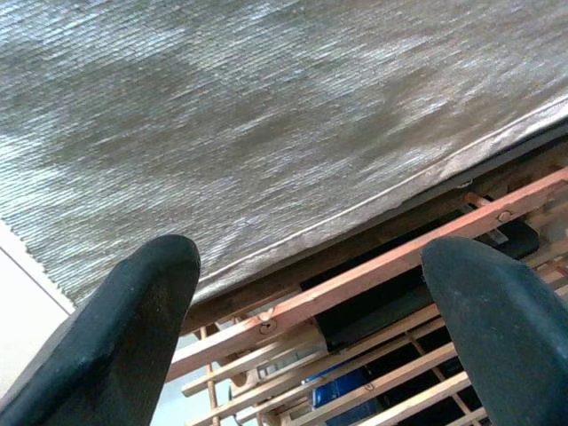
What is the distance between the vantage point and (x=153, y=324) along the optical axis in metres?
0.072

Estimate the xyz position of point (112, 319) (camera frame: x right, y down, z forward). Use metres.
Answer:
(-0.029, 0.018, 0.060)

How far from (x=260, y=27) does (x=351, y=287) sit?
16.4cm

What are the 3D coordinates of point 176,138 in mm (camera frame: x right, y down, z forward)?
(-52, -34, 168)

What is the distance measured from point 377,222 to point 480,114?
0.090 m

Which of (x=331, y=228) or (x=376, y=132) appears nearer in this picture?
(x=376, y=132)

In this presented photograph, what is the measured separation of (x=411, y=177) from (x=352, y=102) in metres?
0.071

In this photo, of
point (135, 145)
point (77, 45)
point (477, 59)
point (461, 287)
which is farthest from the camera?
point (477, 59)

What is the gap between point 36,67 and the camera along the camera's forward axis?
0.455ft

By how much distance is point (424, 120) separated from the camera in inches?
8.14

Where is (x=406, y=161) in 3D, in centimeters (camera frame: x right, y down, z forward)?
(7.2, -3.1, 22.0)

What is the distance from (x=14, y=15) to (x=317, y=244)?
0.598 ft

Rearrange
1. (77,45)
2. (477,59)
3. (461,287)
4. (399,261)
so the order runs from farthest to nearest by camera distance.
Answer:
(399,261) > (477,59) > (77,45) > (461,287)

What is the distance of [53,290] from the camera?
19.7cm

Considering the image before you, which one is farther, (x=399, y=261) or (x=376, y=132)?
(x=399, y=261)

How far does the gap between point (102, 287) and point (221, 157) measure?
12.1cm

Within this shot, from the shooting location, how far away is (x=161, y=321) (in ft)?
0.250

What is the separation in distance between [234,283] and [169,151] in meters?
0.103

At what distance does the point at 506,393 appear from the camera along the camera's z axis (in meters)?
0.070

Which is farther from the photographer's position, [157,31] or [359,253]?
[359,253]

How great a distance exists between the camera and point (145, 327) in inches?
2.69

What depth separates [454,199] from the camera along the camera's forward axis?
0.855ft

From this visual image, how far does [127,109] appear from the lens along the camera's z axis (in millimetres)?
155
